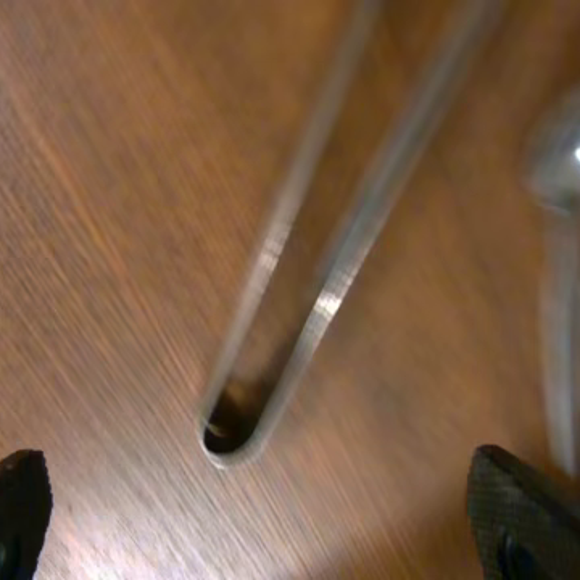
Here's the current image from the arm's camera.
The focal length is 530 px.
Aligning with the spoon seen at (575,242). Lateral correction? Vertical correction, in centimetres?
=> right: 10.9 centimeters, up: 0.8 centimeters
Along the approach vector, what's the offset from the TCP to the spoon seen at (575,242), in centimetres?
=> ~9.9 centimeters
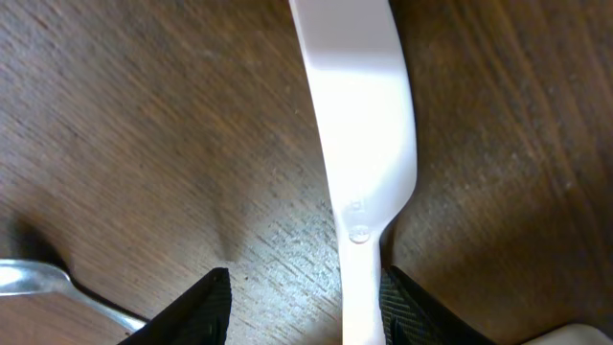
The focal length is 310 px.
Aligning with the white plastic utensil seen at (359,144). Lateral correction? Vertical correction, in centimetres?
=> right: 1.3 centimeters, up: 4.5 centimeters
